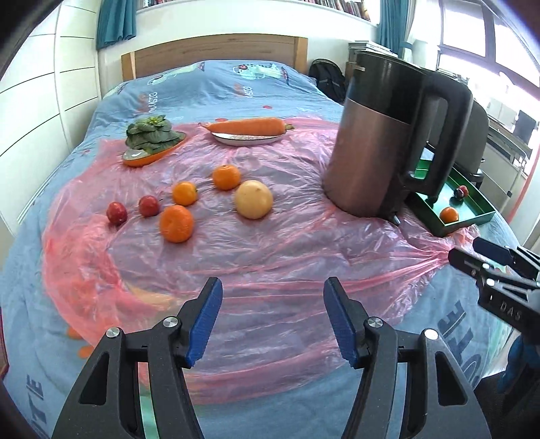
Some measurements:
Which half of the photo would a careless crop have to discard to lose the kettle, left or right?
right
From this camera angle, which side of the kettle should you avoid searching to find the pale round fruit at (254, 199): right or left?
right
